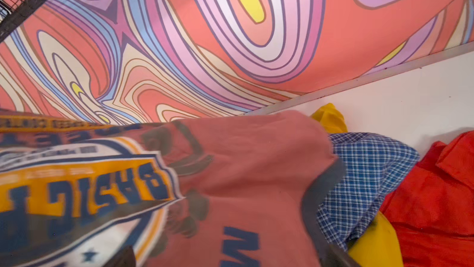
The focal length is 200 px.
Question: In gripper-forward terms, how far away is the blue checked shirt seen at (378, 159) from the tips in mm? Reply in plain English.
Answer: The fingertips would draw even with the blue checked shirt seen at (378, 159) after a forward move of 104 millimetres.

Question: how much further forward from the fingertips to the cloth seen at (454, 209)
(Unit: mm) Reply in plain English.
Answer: The cloth seen at (454, 209) lies ahead of the gripper tips, along the gripper axis, by 101 millimetres.

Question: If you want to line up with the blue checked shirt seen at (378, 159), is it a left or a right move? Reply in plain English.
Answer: The blue checked shirt seen at (378, 159) is positioned to the gripper's right.

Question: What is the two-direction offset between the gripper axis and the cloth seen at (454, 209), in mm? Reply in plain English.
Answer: In gripper coordinates, pointing the fingers straight at the cloth seen at (454, 209) calls for a shift of 251 millimetres to the right and 75 millimetres down.

